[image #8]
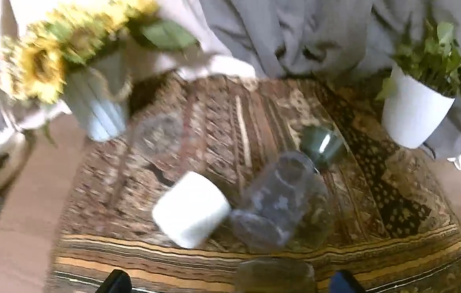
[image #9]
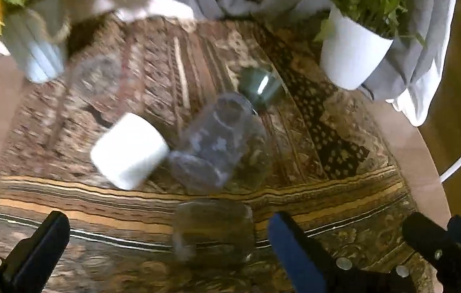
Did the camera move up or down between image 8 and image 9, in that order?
down
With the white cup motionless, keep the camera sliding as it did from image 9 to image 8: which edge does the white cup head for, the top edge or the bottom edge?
the bottom edge
